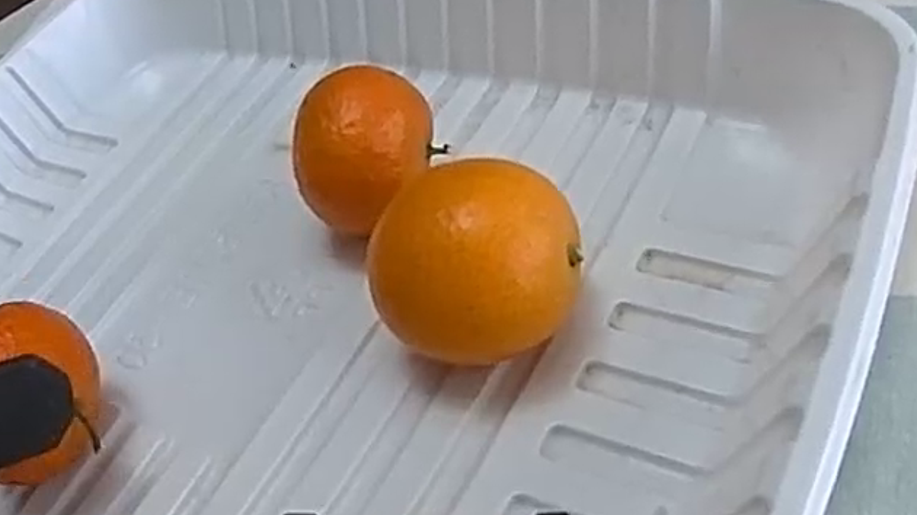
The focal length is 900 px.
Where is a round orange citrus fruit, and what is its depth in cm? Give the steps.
Location: (364, 130)
Edges: (305, 201), (406, 81)
Span in pixels = √((406 − 305)² + (201 − 81)²) = 157 px
Physical span ≈ 3.5 cm
Depth = focal length × physical span / span in pixels = 900 × 3.5 / 157 = 20.1 cm
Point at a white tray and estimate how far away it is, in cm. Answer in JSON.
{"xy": [728, 137], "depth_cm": 19.8}
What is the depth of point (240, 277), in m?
0.214
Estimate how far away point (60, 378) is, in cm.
15.7
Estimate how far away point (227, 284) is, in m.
0.213
